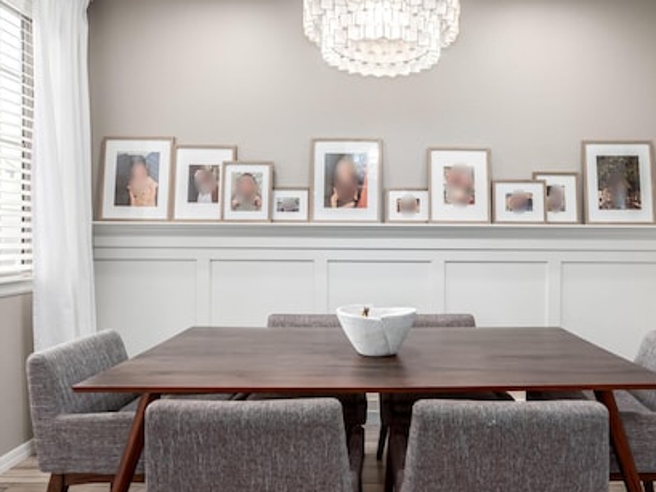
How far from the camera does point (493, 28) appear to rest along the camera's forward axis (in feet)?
10.6

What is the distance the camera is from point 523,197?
3197 mm

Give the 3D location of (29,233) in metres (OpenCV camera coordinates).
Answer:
(-1.51, -0.07, 3.04)

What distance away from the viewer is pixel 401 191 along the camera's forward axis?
3.27 metres

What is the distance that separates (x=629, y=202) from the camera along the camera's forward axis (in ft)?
10.3

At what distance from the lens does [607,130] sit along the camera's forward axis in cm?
318

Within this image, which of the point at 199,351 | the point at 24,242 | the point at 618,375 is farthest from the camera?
the point at 24,242

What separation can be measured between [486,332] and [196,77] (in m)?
2.22

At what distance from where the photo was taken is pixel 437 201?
3.24 m

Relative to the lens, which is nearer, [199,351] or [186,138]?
[199,351]

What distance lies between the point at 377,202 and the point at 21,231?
184 cm

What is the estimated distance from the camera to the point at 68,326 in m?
2.96

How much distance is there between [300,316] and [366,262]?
28.2 inches

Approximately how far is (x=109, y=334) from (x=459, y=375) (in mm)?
1410

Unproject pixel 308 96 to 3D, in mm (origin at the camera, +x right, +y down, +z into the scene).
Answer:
(-106, -870, 3318)

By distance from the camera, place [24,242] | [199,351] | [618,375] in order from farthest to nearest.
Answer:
[24,242]
[199,351]
[618,375]

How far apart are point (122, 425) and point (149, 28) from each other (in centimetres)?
244

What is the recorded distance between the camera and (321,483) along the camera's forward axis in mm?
1381

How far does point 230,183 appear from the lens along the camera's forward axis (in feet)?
10.9

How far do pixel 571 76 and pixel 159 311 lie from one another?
9.06 ft

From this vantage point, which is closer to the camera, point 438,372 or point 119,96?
point 438,372

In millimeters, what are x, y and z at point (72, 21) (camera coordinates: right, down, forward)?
(-1352, -1202, 3146)

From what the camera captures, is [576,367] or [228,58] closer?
[576,367]
